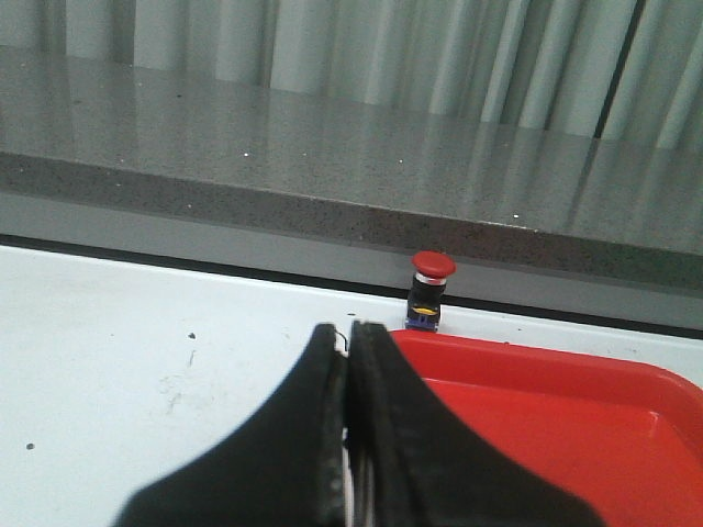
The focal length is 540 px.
Input: Tell me the distance between the camera and point (198, 56).
Output: 1100 millimetres
Input: How much distance separates the camera from the red tray at (549, 428)?
Output: 398 millimetres
Input: how far away is the red tray at (549, 428) from point (394, 38)
Output: 843 millimetres
Input: Which one is more distant from the lens: point (372, 472) or point (391, 192)?
Output: Point (391, 192)
Input: What distance separates point (495, 273) from the camera?
Output: 549 millimetres
Input: Would you say point (394, 38) sits under 600 millimetres away from the camera? Yes or no?
Output: No
Input: depth from camera for point (612, 51)
Output: 1053 millimetres
